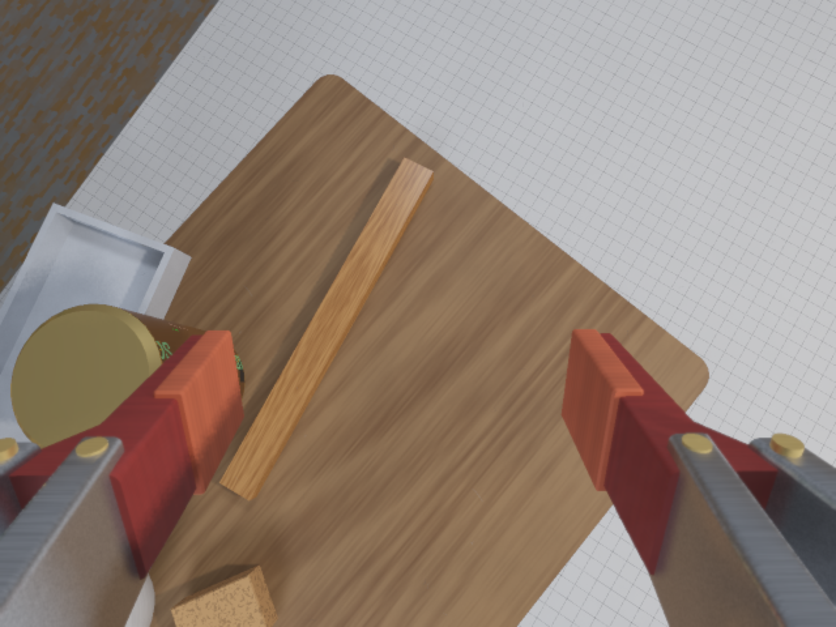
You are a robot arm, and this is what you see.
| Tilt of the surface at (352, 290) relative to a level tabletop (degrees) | 0° |
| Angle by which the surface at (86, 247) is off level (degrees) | 0° |
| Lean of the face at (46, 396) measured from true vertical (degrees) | 90° |
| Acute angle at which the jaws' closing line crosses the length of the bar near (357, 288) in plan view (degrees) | 61° |
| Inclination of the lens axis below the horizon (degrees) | 81° |
